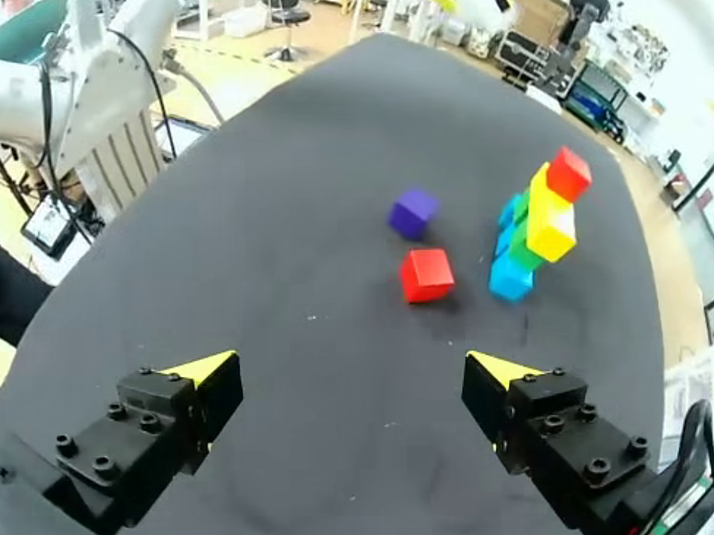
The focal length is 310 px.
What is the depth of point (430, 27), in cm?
263.4
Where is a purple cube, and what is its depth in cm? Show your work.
Position in the image: (410, 214)
Edges: (401, 233), (424, 191)
Apparent size = √((424 - 401)² + (233 - 191)²) = 48 px
Physical size ≈ 4.2 cm
Depth = focal length · physical size / apparent size = 310 · 4.2 / 48 = 27.1 cm
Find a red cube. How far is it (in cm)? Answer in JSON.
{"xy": [427, 277], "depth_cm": 22.1}
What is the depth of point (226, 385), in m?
0.090
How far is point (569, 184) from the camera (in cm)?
20.9
